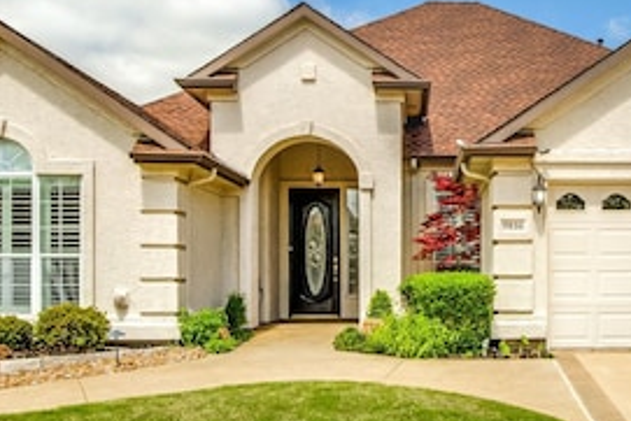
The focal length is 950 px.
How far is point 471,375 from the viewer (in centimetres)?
1195

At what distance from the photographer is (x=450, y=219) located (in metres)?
16.5

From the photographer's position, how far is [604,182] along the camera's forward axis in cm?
1346

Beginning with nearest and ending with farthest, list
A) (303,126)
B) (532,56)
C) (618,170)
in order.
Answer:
(618,170), (303,126), (532,56)

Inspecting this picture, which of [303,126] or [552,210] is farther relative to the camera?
[303,126]

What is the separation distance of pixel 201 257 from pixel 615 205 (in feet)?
21.8

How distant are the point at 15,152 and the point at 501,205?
7.20 meters

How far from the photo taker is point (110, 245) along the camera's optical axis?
1466 cm

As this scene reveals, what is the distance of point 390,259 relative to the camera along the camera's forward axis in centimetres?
1695

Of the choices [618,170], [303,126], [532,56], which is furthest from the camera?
[532,56]

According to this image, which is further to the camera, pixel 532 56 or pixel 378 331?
pixel 532 56

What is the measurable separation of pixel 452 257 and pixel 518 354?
3226 millimetres

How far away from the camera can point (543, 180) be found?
44.2 feet

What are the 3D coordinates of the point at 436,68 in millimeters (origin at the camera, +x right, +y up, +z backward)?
(2692, 3161, -20968)

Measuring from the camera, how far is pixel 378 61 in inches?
647

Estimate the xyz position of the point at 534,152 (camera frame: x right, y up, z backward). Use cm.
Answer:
(316, 82, -1349)

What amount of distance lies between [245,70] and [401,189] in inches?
136

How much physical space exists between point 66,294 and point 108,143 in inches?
88.3

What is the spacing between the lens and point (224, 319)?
1579 centimetres

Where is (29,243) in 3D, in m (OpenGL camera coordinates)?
(-4.06, -0.42, -14.86)

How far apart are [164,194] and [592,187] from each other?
6.27 meters

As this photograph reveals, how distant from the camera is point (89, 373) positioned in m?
13.4

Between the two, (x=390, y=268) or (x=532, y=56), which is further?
(x=532, y=56)
